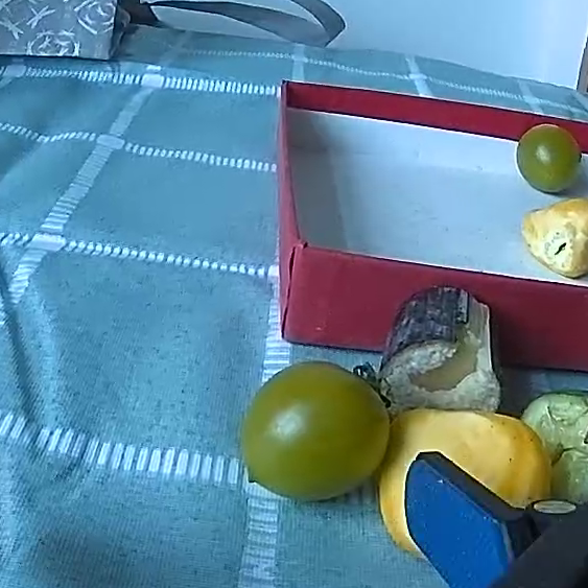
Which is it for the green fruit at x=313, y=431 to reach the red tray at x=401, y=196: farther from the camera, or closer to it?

Farther

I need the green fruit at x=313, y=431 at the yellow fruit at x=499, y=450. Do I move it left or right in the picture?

Right

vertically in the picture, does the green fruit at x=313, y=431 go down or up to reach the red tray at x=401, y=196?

Up

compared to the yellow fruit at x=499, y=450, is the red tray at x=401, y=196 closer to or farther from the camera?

Farther

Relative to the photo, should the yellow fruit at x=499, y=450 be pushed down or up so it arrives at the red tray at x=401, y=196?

Up

